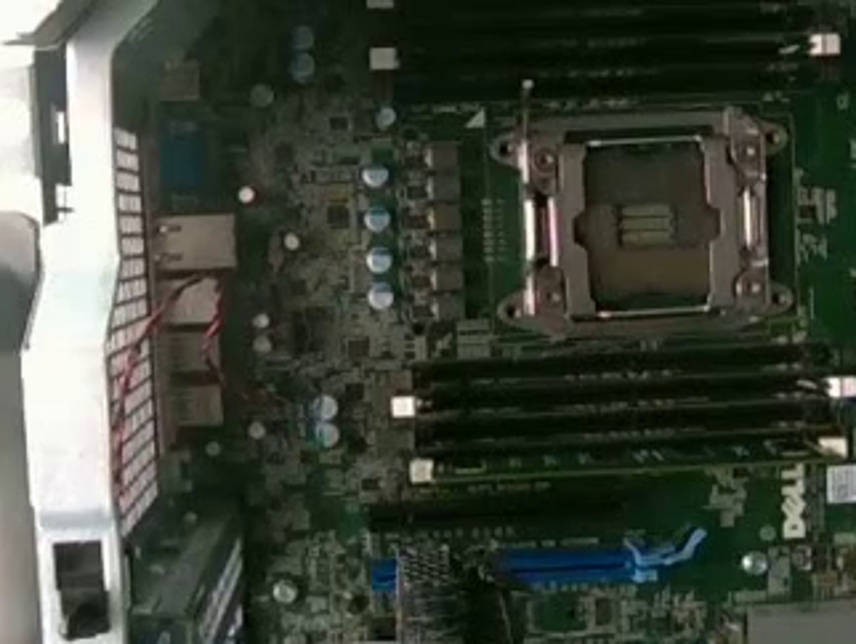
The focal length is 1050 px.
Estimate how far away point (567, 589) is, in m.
0.36
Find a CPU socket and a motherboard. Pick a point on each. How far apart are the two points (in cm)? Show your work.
CPU socket: pixel (642, 203), depth ≈ 36.0 cm
Motherboard: pixel (596, 315), depth ≈ 35.8 cm
Gap in the image plane ≈ 4.1 cm
Depth gap = 36.0 − 35.8 = 0.2 cm
Total distance = √(gap in the image plane² + depth gap²) = √(4.1² + 0.2²) = 4.1 cm
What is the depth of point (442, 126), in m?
0.36
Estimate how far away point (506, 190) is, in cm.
36.0
